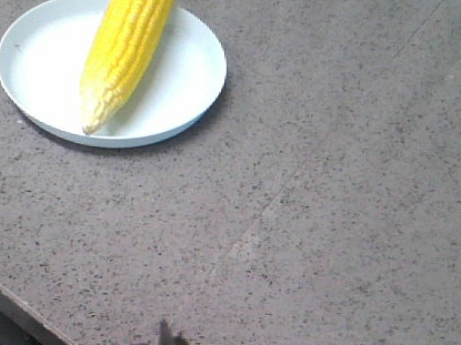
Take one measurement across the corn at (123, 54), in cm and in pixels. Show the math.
Real size ≈ 4.5 cm
Opposite edges: (92, 42), (148, 64)
Apparent size = √((148 − 92)² + (64 − 42)²) = 60 px
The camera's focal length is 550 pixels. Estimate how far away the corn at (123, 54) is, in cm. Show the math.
Distance = focal length × real size / apparent size = 550 × 4.5 / 60 = 41.2 cm
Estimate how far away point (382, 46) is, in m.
0.512
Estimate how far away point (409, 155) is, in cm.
43.1
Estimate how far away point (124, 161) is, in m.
0.408
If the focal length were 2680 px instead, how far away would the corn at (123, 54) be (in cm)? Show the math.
Distance = focal length × real size / apparent size = 2680 × 4.5 / 60 = 201.0 cm
